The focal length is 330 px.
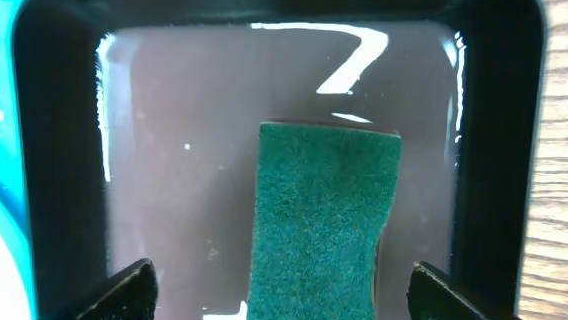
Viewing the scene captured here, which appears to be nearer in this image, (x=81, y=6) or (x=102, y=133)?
(x=81, y=6)

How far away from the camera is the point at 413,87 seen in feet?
0.469

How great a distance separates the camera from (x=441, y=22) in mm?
135

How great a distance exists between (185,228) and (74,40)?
0.327 feet

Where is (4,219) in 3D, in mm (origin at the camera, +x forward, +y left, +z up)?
(169, 149, -32)

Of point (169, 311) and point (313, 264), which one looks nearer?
point (313, 264)

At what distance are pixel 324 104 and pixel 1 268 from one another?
0.195 meters

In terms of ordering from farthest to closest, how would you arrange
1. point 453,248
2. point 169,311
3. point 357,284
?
1. point 169,311
2. point 453,248
3. point 357,284

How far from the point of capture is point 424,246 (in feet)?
0.498

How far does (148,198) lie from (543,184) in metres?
0.187

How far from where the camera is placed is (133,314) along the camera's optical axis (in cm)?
8.1

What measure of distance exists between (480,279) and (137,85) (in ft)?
0.574

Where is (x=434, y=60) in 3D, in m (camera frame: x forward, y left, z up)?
(0.140, -0.065, 0.043)

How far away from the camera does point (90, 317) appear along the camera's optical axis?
0.064m

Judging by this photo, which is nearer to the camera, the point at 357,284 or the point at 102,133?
the point at 357,284

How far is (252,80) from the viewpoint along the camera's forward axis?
150 mm

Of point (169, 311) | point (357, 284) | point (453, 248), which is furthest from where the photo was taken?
point (169, 311)

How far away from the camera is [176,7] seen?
5.37 inches

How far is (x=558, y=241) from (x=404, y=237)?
0.069 m

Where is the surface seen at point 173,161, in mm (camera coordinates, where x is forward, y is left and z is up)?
(160, 55, -1)

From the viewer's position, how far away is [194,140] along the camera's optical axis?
0.157 m

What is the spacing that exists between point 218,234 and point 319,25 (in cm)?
11.0

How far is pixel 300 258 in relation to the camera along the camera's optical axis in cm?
13.2
